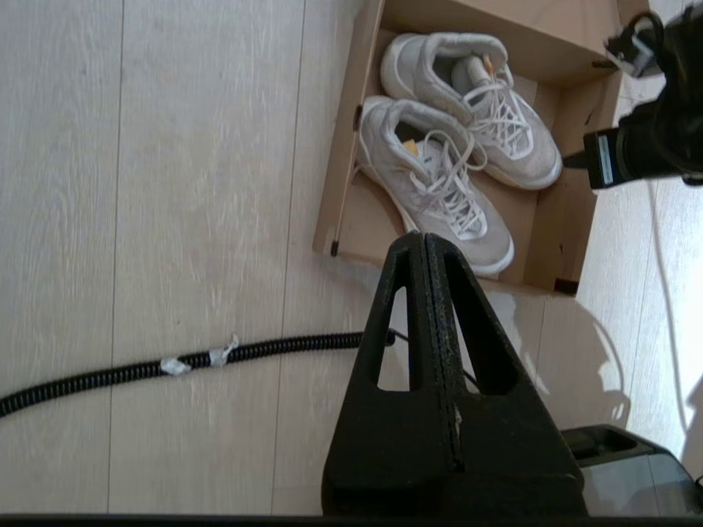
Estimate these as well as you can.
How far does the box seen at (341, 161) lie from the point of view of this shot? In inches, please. Close to 23.7 inches.
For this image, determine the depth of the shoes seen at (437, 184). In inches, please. Roughly 23.7 inches.
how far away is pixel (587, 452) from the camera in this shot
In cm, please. The camera is 52.7 centimeters from pixel (587, 452).
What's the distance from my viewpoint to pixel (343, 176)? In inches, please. Close to 22.9 inches.
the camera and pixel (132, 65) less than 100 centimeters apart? Yes.
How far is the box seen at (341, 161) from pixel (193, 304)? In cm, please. I get 27.3 centimeters.
